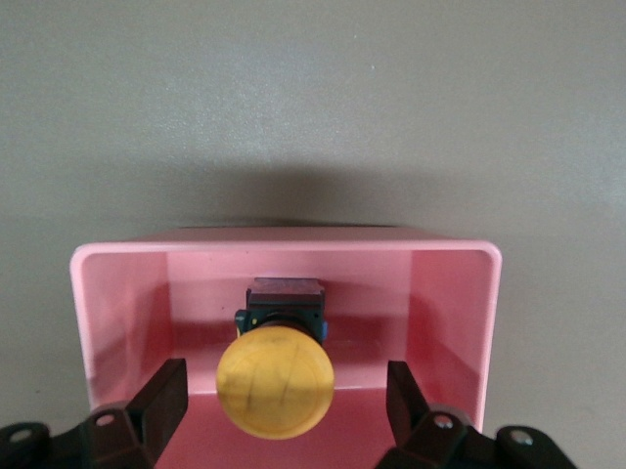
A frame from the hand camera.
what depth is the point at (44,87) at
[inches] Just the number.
7
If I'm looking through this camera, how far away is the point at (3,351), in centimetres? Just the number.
20
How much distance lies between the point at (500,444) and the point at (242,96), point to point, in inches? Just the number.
7
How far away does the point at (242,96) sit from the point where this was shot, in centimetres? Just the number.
18
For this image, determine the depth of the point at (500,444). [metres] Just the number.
0.10
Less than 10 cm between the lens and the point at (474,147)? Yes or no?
No
